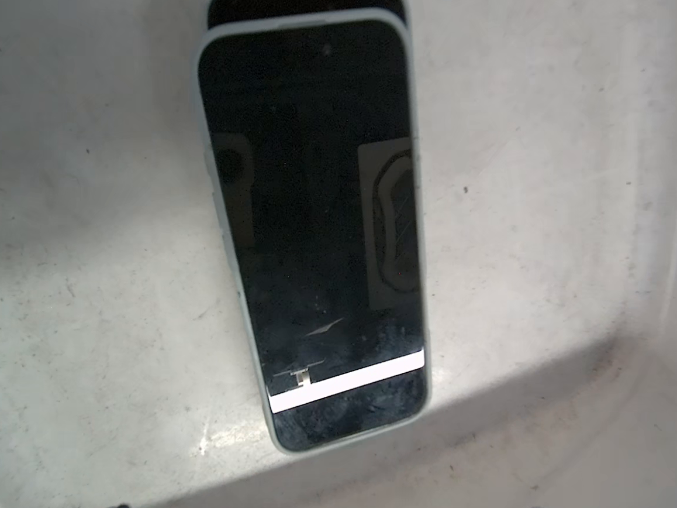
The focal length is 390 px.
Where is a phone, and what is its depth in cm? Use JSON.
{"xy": [305, 81], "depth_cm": 13.7}
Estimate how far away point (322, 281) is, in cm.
15.9
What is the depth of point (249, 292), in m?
0.154
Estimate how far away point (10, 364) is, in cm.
15.1
